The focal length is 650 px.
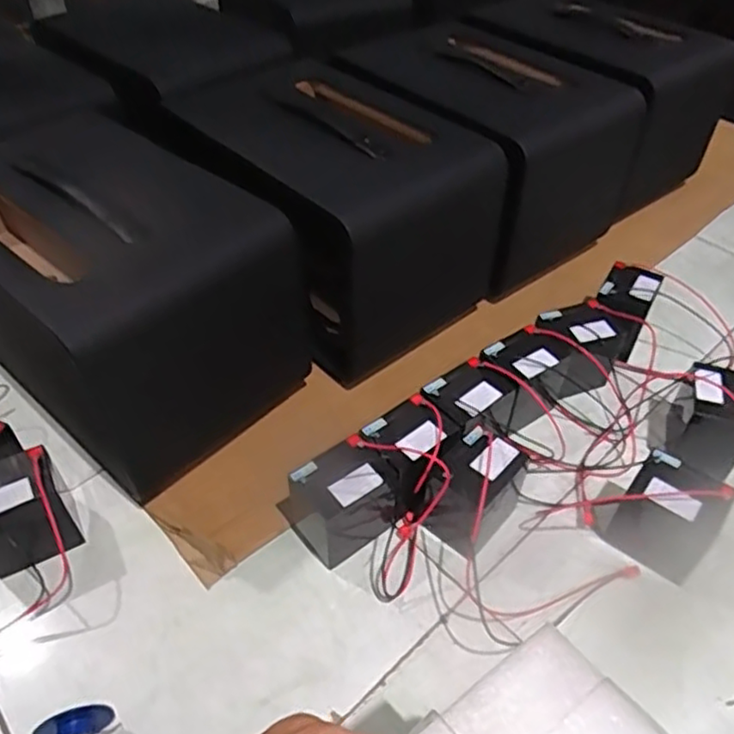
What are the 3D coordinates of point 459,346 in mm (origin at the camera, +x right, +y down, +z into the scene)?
(133, -29, 935)

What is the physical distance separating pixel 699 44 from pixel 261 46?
72.7 centimetres

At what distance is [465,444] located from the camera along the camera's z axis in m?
0.693

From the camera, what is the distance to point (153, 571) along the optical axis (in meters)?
0.688

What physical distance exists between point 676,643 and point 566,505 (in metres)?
0.175

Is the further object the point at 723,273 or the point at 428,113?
the point at 723,273

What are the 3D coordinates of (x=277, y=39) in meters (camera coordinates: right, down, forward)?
(-0.152, -0.556, 1.102)

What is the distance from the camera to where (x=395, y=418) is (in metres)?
0.715

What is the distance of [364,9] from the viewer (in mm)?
1267

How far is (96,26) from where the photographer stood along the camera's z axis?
3.747 feet

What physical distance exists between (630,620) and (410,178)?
53.5 cm

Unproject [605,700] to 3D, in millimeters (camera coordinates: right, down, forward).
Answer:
(110, 154, 301)

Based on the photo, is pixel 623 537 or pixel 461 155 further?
pixel 461 155

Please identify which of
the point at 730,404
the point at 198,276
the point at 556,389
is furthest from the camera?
the point at 556,389

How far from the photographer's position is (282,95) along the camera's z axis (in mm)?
921

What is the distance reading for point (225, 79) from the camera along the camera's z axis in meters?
1.000

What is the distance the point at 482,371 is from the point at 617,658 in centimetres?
32.4

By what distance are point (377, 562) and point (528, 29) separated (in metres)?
0.952

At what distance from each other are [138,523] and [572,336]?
1.840 feet

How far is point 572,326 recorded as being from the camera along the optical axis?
0.823 metres

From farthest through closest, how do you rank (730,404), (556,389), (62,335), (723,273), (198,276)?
1. (723,273)
2. (556,389)
3. (730,404)
4. (198,276)
5. (62,335)

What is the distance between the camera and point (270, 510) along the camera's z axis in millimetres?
738

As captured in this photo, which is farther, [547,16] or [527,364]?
[547,16]
